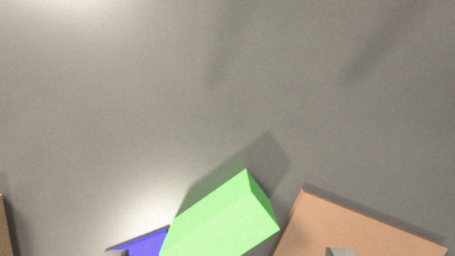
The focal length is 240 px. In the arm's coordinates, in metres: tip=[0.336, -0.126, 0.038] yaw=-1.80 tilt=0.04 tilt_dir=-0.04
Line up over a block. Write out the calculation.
Block: at (223, 222)
Spot straight below the gripper: (227, 174)
Offset right in the picture ~ -0.001 m
Offset up in the picture ~ -0.013 m
Picture right, in the arm's axes = (cos(yaw), sin(yaw)) = (cos(-1.80), sin(-1.80)) = (-0.227, -0.974)
Picture up, in the arm's axes = (-sin(yaw), cos(yaw)) = (0.974, -0.227)
Move = offset right * picture right + offset up * picture up = -0.001 * (-0.227, -0.974) + (-0.013) * (0.974, -0.227) = (-0.012, 0.004) m
New position = tip + move = (0.336, -0.126) + (-0.012, 0.004) = (0.324, -0.122) m
Length of the move = sqrt((-0.012)**2 + 0.004**2) = 0.013 m
Lined up to begin with (within 0.02 m)? 0.013 < 0.02, so yes
